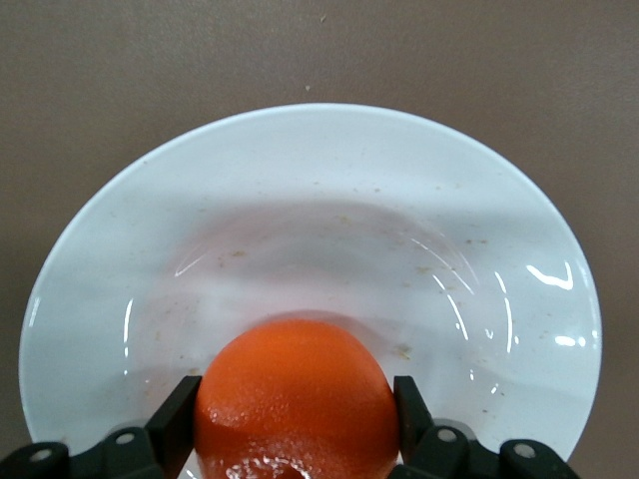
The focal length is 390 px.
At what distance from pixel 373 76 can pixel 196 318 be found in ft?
0.41

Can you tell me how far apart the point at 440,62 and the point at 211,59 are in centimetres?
9.0

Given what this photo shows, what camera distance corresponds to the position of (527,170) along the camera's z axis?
6.56 inches

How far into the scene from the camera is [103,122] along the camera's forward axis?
15.0cm

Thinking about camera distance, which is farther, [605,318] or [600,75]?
[605,318]

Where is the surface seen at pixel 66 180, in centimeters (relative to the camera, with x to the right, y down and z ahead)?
(-10.4, -2.6, 15.6)

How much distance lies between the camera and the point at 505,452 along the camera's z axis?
10.0 centimetres

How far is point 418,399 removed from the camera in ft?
0.43

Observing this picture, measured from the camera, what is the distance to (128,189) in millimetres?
132

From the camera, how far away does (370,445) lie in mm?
118

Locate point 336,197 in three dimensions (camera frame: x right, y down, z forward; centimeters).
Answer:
(0.6, -1.8, 15.1)

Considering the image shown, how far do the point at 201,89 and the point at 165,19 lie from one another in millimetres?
27

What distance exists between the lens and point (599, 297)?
187 millimetres

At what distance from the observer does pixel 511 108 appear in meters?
0.16

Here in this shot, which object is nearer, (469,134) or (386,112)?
(386,112)

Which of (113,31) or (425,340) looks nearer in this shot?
(113,31)

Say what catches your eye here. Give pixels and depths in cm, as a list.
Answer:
- orange [297, 398]: 11.7 cm

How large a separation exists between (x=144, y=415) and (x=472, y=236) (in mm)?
163
